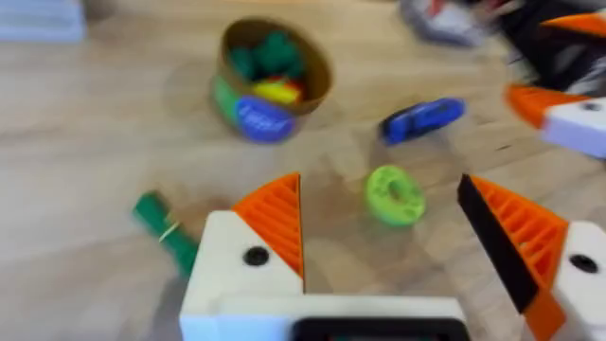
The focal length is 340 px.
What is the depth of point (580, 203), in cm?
70.3
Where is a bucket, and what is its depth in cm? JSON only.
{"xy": [268, 119], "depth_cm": 39.1}
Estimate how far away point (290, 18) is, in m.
0.611
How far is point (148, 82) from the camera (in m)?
0.423
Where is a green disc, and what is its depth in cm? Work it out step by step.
Position in the image: (394, 194)
Opposite edges: (368, 178), (420, 216)
Size in the image = sqrt((420 - 368)^2 + (216 - 178)^2) = 64 px
Actual size: about 8.8 cm
Distance from the camera = focal length * actual size / size in the image = 340 * 8.8 / 64 = 46.8 cm
